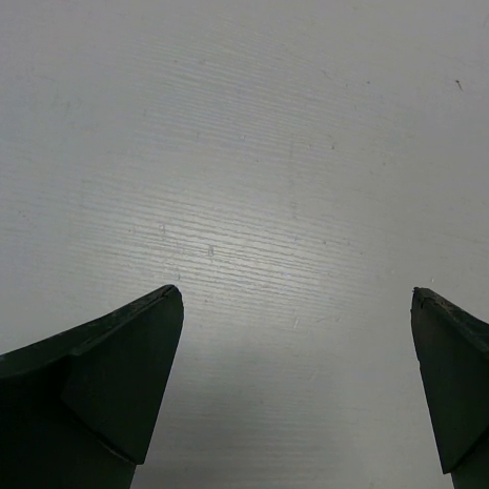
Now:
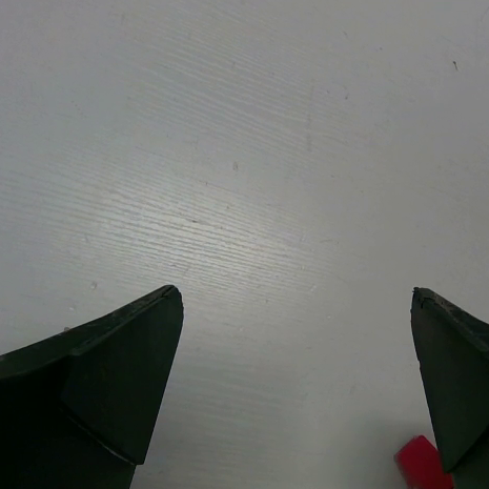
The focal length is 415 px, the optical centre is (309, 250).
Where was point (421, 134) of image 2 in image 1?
[424, 173]
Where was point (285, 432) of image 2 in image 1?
out of view
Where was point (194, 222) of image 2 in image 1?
hidden
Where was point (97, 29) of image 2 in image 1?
[40, 125]
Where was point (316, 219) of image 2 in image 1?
[309, 295]
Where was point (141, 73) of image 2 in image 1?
[93, 164]
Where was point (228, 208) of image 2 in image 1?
[206, 301]
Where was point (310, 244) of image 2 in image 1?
[305, 326]
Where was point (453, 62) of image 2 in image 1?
[456, 82]
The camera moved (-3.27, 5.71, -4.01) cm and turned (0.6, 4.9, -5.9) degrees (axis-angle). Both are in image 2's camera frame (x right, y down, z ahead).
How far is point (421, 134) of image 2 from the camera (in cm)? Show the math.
Match in image 1: (424, 173)
Lens distortion: small
With the camera's turn undone = (424, 173) rotated by (-0.6, -4.9, 5.9) degrees = (393, 189)
Shift in y = 189 - 134 = 55 px
Pixels from centre = 189 - 250 = -61 px
Depth = (focal length · move down - pixels from centre · move ahead) / shift = (415 · 5.71 - (-61) · (-4.01)) / 55 = (2369.65 - 244.61) / 55 = 2125.04 / 55 = 38.6 cm
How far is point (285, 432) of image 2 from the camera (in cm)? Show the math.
Match in image 1: out of view, so can't triangulate
Estimated depth ≈ 29.2 cm
